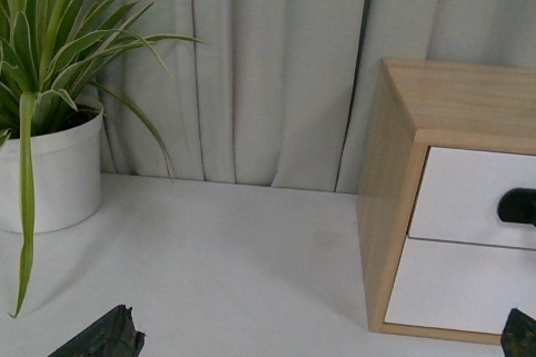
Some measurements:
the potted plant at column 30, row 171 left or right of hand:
Left
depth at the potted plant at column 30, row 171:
40.6 centimetres
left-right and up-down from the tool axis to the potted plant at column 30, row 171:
Left: 23.3 centimetres, then down: 8.2 centimetres
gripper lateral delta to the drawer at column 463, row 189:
Right: 13.7 centimetres
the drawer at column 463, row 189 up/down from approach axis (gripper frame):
Down: 7.0 centimetres
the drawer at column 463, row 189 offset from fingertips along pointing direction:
23.6 centimetres
